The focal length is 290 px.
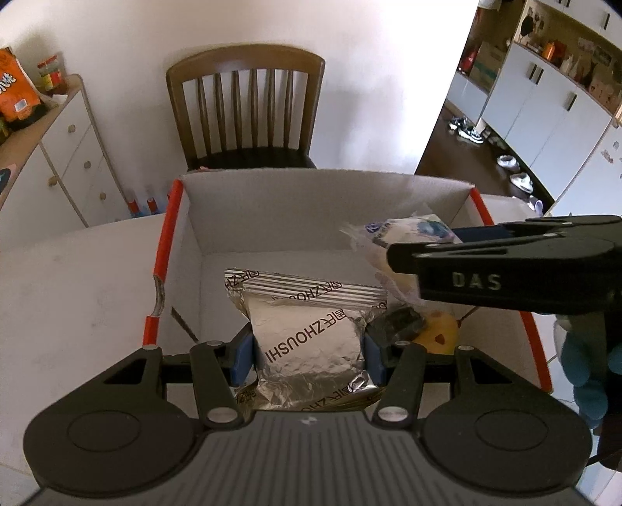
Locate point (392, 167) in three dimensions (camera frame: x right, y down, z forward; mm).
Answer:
(379, -410, 1233)

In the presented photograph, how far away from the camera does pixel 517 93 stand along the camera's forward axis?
1.489 meters

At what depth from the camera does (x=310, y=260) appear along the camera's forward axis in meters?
0.309

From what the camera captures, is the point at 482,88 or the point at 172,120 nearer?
the point at 172,120

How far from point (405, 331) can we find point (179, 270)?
192mm

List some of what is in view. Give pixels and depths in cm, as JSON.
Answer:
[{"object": "white worktop", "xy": [78, 292], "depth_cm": 25.6}, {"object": "silver foil packet", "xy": [309, 343], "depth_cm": 12.8}, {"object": "open cardboard box", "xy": [272, 218], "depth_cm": 26.7}, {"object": "yellow toy", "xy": [437, 337], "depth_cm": 22.7}]

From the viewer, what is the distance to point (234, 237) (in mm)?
282

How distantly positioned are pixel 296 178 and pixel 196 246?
121 millimetres

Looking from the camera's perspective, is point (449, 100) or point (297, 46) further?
point (449, 100)

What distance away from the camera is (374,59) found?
0.775 metres

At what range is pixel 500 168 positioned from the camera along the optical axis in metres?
1.889

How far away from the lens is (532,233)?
0.152 metres

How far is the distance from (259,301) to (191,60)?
2.562 feet

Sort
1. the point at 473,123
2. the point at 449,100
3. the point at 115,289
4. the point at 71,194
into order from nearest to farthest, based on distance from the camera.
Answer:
the point at 115,289
the point at 71,194
the point at 473,123
the point at 449,100

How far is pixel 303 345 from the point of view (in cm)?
12.7

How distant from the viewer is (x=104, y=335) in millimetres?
237

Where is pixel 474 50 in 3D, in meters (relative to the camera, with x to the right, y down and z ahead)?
(1.448, -1.808, 1.729)

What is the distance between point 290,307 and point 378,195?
158mm
